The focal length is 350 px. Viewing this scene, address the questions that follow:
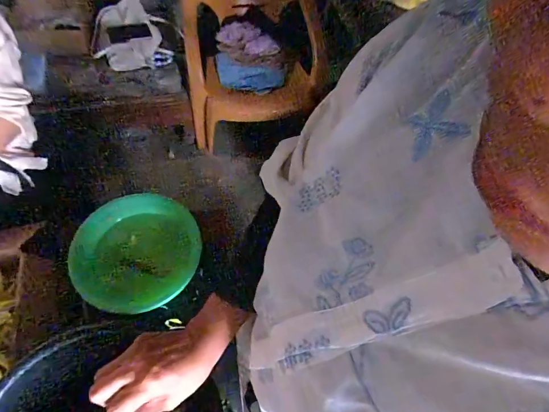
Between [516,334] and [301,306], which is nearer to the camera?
[516,334]

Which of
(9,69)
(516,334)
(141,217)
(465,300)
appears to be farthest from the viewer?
(141,217)

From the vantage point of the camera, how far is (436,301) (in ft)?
0.626

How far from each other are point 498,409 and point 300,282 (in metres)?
0.141

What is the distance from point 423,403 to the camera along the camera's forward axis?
18.6cm

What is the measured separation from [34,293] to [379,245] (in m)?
0.615

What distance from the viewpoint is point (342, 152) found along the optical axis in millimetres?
273

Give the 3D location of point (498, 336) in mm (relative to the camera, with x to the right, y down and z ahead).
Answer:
(105, 61, 164)

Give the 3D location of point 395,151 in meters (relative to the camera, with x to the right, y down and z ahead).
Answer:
(0.081, -0.037, 0.234)

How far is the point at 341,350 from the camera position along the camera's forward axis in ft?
0.751

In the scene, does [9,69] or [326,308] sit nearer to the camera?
[326,308]

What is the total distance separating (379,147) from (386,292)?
0.325 feet

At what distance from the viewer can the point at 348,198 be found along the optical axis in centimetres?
26.0

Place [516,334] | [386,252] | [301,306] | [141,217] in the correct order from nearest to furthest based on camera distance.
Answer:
[516,334] < [386,252] < [301,306] < [141,217]

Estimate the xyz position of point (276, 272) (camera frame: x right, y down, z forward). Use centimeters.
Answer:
(0.2, 5.6, 29.4)

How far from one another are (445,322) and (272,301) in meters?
0.141

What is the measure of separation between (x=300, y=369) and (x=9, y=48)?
0.620m

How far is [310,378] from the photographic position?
23.9cm

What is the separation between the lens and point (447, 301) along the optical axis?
0.186 meters

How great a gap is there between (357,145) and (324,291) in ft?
0.359

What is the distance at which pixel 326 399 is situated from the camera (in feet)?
0.745

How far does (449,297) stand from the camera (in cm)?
18.6

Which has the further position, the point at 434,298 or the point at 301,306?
the point at 301,306
